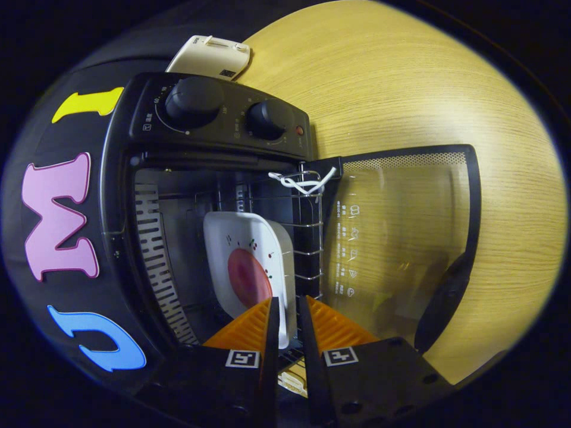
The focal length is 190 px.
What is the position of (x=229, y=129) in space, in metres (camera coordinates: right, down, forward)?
(-0.034, -0.058, 0.102)

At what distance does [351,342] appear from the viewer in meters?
0.07

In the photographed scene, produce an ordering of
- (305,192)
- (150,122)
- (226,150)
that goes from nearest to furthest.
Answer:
(150,122) < (226,150) < (305,192)

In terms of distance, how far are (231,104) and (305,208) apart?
106 millimetres

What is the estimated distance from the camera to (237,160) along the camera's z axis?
11.6 cm

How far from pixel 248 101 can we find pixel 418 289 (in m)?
0.21

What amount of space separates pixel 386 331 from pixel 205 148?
229mm

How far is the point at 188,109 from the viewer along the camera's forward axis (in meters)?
0.07

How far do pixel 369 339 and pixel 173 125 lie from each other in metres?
0.16

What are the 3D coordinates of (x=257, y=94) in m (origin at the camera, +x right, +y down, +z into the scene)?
(-0.021, -0.105, 0.118)

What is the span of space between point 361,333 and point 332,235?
11.1 cm

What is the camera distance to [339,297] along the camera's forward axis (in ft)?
0.56

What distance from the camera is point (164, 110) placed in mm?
71

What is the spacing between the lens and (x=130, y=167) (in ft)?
0.25

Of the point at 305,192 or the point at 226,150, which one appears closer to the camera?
the point at 226,150

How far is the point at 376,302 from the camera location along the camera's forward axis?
0.14 meters

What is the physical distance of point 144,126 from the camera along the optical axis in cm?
6.6

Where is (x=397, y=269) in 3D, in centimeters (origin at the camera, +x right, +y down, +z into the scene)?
(9.3, 5.3, 13.4)

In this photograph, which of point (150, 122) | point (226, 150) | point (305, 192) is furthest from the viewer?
point (305, 192)

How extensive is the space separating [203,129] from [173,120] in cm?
2.0

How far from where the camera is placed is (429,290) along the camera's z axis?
11.0 cm

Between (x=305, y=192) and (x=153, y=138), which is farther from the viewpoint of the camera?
(x=305, y=192)

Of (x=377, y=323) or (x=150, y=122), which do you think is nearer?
(x=150, y=122)
